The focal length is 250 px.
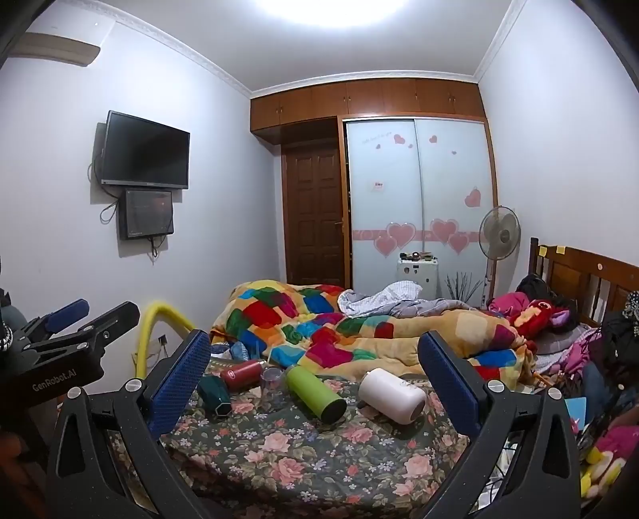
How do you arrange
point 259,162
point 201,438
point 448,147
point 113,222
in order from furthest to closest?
point 259,162, point 448,147, point 113,222, point 201,438

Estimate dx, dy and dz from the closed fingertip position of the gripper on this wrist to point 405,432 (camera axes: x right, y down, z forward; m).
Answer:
(0.186, 0.302, 0.254)

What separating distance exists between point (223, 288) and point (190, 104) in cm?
164.9

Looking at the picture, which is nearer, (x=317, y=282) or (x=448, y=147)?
(x=448, y=147)

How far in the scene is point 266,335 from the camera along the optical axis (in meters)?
0.95

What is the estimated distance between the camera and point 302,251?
3.23 metres

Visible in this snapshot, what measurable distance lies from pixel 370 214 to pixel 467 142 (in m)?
1.29

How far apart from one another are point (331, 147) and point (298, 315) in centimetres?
241.7

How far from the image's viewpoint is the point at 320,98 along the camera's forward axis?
2.18 m

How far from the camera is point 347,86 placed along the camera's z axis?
2068 millimetres

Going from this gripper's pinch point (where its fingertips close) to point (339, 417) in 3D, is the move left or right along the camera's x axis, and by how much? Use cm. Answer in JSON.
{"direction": "right", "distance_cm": 5.8}

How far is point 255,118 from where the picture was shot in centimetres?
243.0

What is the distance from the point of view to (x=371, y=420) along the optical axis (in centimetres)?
43.6

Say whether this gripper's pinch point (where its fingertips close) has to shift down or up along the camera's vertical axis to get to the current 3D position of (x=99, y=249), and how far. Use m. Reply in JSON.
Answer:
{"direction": "up", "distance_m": 0.114}

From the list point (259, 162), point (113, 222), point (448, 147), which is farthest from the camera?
point (259, 162)

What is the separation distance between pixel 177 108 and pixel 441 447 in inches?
89.70

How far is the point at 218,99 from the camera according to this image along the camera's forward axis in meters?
1.85

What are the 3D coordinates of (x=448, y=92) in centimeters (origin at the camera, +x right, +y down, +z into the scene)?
(139.4, -174.4, 177.3)

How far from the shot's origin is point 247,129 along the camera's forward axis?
2.40m

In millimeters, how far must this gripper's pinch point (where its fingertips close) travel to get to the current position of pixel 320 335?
871

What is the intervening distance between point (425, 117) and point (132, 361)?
3121mm

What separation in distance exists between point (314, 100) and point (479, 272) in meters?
2.43

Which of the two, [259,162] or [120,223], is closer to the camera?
[120,223]

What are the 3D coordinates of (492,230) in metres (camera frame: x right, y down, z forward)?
(1.376, -0.254, 1.501)

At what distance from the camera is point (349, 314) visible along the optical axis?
1188 mm

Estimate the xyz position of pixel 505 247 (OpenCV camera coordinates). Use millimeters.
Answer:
(1500, -129, 1480)
